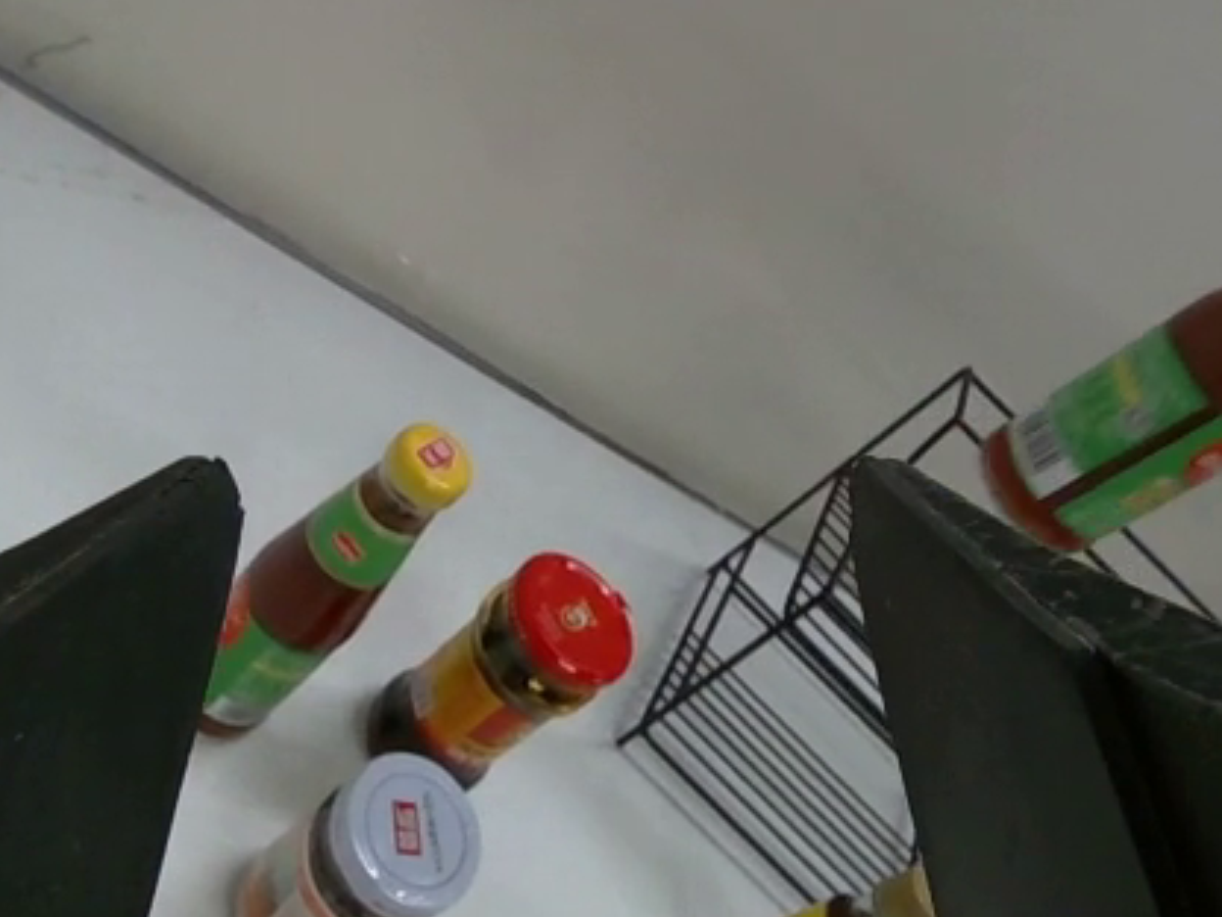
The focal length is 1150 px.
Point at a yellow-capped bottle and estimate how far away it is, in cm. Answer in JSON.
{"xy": [306, 589], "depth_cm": 45.2}
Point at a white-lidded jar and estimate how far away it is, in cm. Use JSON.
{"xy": [386, 853], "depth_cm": 41.9}
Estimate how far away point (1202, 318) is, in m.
0.39
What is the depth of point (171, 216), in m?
0.71
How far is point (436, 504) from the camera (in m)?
0.43
